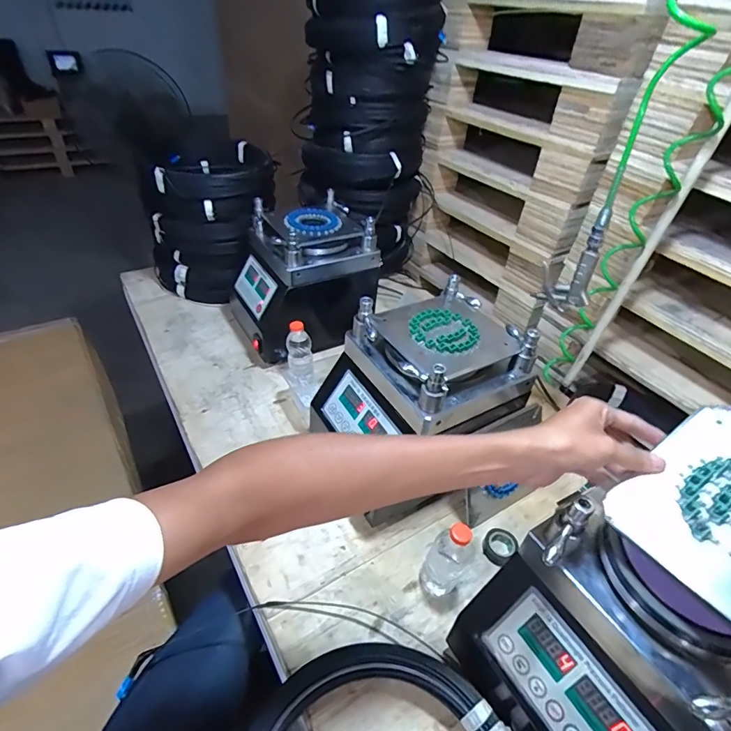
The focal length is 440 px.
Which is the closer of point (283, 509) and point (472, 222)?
point (283, 509)

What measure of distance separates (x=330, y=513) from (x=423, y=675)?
29.1cm

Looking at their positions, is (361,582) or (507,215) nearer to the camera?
(361,582)

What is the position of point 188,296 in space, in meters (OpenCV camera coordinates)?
(-0.468, -0.182, 1.156)

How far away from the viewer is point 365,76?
1026mm

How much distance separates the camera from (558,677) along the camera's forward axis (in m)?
0.426

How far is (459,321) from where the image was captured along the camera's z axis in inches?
26.74

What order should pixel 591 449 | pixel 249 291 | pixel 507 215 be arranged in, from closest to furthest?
pixel 591 449 → pixel 249 291 → pixel 507 215

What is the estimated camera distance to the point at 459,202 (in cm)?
124.5

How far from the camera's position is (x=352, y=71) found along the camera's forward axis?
1.013 metres

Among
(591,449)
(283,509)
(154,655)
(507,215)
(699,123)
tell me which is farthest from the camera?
(507,215)

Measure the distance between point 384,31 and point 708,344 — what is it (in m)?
0.923

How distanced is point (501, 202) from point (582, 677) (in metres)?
1.085

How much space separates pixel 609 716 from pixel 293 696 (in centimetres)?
32.3

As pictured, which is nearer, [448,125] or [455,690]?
[455,690]

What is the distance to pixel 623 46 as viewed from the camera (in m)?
0.797

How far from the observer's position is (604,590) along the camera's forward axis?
41.0cm

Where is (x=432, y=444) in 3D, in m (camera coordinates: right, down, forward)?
(0.058, 0.069, 0.382)

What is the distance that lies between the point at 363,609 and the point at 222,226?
2.816 feet

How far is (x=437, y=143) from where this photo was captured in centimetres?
126.3

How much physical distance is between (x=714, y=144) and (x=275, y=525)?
83.3 cm

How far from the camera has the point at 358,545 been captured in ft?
2.216

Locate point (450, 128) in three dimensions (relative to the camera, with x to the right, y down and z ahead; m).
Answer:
(0.243, -0.673, 1.240)
